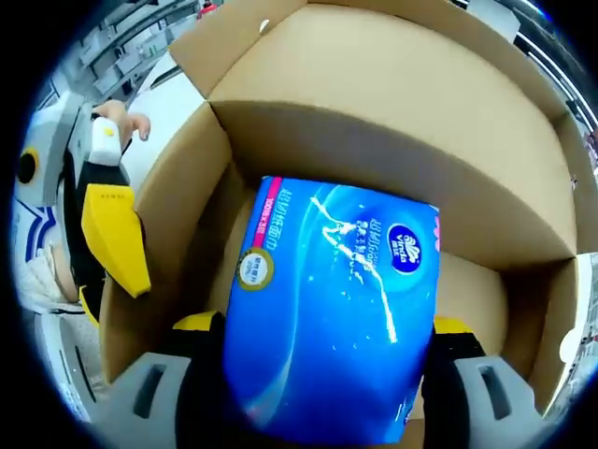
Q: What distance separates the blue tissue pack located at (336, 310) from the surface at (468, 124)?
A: 10.2 centimetres
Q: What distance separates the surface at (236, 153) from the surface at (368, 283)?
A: 9.6 centimetres
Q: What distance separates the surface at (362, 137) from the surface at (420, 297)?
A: 7.1 centimetres
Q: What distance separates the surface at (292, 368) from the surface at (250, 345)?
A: 1.9 centimetres
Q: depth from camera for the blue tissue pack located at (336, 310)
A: 6.9 centimetres
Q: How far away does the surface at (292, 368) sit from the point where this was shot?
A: 6.1 centimetres
